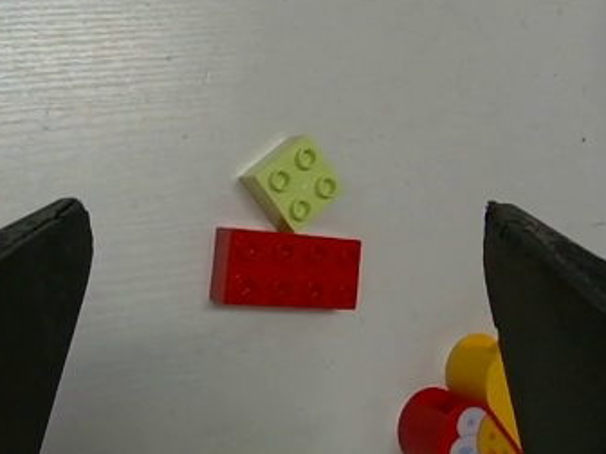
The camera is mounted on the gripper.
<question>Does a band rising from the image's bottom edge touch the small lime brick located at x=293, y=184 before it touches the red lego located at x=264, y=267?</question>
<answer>no</answer>
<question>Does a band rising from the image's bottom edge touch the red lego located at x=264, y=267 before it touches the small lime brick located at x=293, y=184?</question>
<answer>yes</answer>
